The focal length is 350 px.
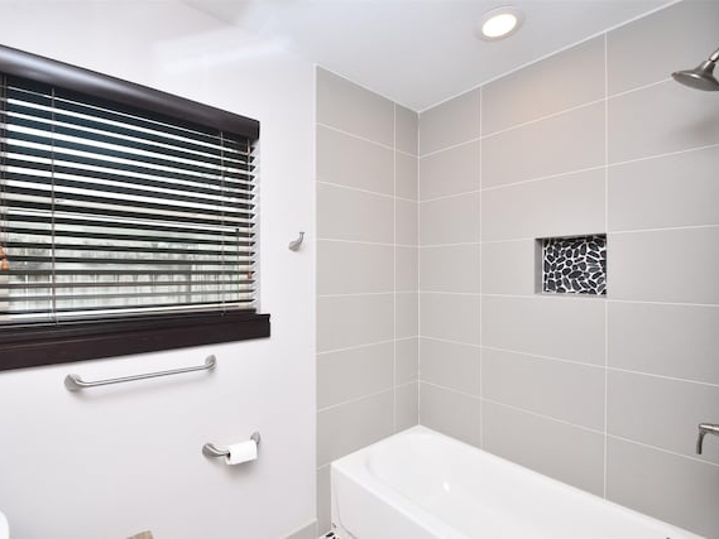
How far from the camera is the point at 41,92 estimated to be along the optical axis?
3.61ft

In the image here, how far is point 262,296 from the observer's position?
1548mm

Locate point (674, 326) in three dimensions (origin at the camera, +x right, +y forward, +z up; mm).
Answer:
(1180, 1314, -214)

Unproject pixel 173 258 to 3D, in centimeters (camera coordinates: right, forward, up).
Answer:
(-72, 136, 4)

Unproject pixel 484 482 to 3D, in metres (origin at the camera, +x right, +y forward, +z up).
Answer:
(0.65, 1.82, -1.11)

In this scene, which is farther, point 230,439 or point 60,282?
point 230,439

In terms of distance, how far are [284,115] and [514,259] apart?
51.7 inches

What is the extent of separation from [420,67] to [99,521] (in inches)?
89.0

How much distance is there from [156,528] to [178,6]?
1934mm

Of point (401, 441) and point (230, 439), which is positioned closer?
point (230, 439)

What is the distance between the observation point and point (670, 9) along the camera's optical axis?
1312 millimetres

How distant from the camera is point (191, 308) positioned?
1404 mm

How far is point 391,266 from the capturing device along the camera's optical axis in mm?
2058

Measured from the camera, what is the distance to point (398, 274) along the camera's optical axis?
6.89 feet

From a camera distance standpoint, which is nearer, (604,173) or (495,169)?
(604,173)

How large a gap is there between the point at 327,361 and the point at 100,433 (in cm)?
93

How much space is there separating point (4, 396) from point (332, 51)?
176 centimetres

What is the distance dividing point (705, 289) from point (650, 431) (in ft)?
1.90

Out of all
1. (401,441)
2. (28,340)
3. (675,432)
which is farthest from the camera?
(401,441)

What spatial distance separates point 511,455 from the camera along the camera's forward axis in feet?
5.91

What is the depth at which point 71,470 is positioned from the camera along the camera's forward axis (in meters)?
1.12

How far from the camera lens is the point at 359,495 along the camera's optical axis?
1.61m

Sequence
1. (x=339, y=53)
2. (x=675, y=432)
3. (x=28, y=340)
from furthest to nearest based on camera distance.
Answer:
(x=339, y=53), (x=675, y=432), (x=28, y=340)
